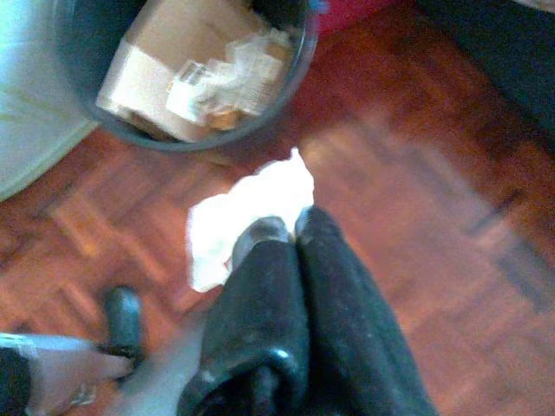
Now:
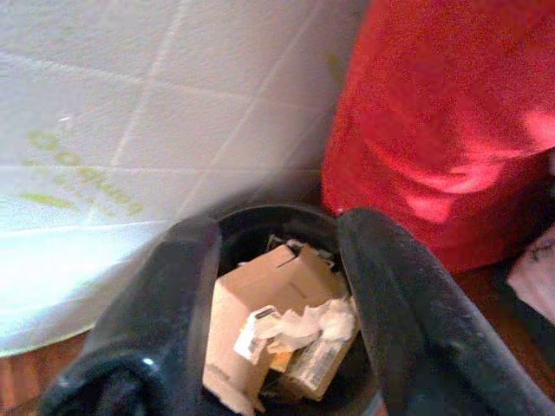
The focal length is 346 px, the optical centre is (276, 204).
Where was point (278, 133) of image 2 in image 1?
out of view
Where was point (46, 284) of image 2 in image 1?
out of view
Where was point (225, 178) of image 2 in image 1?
out of view
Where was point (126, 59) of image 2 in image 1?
out of view
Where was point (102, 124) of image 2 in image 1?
out of view
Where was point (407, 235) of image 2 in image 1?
on the gripper
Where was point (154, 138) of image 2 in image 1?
out of view
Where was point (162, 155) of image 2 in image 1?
out of view
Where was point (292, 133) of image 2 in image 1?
out of view
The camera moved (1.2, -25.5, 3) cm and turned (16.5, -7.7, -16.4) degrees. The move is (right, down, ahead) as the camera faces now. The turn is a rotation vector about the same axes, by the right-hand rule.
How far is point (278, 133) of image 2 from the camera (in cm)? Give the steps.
Match in image 1: out of view, so can't triangulate
Estimated depth ≈ 41.1 cm
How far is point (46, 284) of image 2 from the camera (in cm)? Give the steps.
Match in image 1: out of view, so can't triangulate
Estimated depth ≈ 48.6 cm
